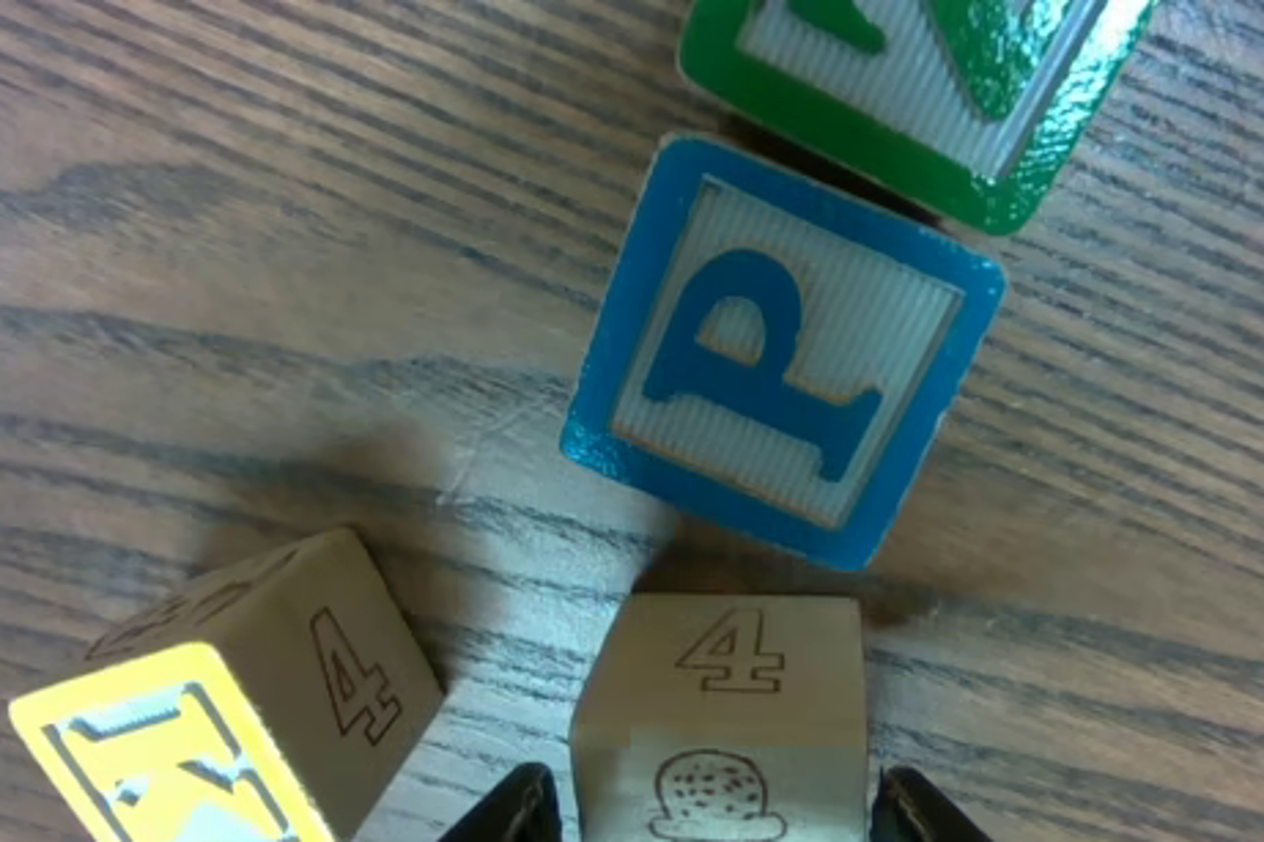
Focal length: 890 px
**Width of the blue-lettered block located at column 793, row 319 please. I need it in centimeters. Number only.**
2.9

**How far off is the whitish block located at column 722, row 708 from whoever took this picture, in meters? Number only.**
0.091

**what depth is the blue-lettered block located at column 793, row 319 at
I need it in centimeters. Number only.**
7.2

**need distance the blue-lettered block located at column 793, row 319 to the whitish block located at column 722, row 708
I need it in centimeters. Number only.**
4.1

